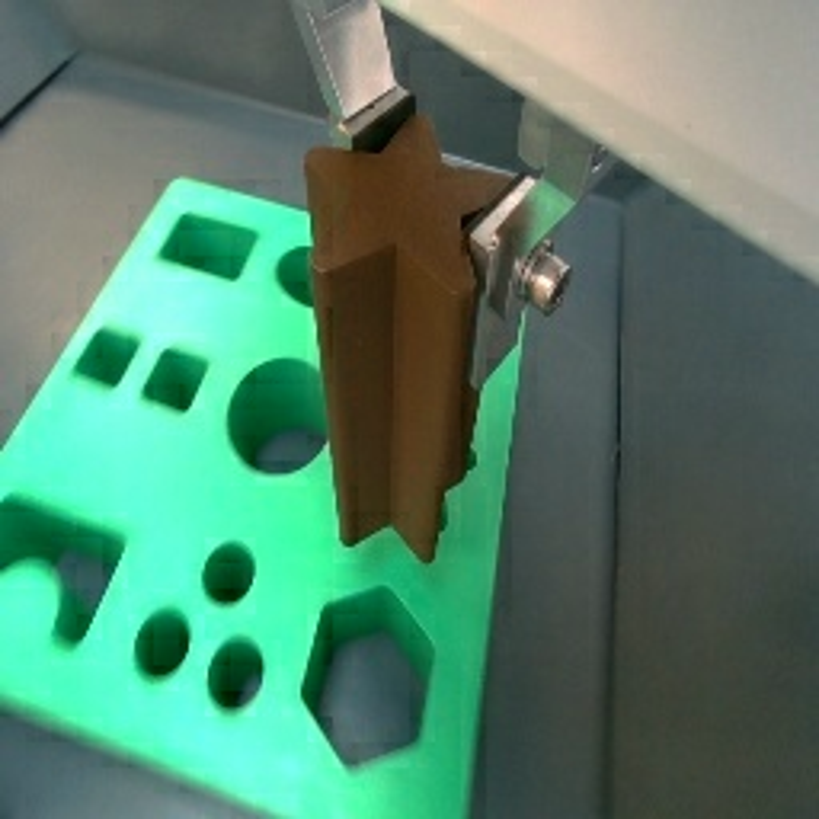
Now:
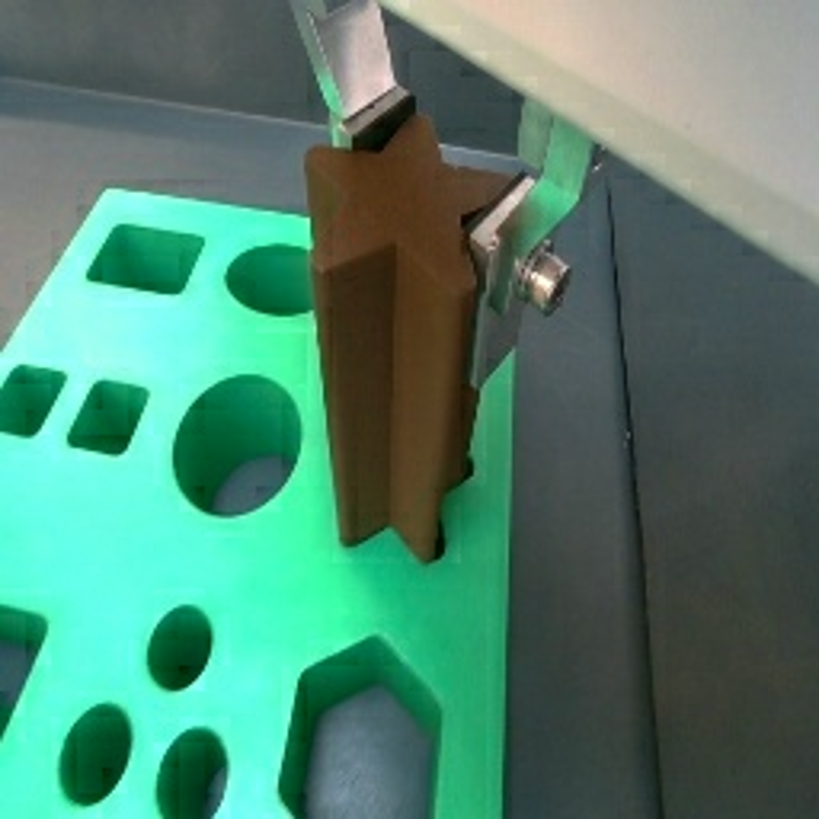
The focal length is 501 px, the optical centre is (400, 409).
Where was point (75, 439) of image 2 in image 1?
[147, 395]
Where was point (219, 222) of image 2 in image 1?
[271, 219]
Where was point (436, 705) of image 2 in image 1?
[430, 647]
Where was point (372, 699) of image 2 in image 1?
[378, 638]
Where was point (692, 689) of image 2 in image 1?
[646, 670]
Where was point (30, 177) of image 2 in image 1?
[104, 153]
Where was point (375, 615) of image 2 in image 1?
[385, 571]
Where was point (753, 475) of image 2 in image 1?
[716, 498]
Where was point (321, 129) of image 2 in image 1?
hidden
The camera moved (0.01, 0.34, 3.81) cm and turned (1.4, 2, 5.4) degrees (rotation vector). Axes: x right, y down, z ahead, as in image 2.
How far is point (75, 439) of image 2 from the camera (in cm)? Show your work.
Match in image 1: (147, 395)
Lens distortion: small
Corrected for the turn = (147, 395) rotated by (-1.4, -2, -5.4) degrees = (125, 432)
Parallax in x = 125 - 75 = 50 px
Pixels from centre = 125 - 400 = -275 px
Depth = (focal length × move right - pixels from centre × move ahead) / parallax = (501 × 0.01 - (-275) × 3.81) / 50 = (5.01 - (-1047.75)) / 50 = 1052.76 / 50 = 21.1 cm
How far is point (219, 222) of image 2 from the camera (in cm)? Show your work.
Match in image 1: (271, 219)
Lens distortion: small, but non-square pixels can throw off triangulation
Estimated depth ≈ 26.4 cm
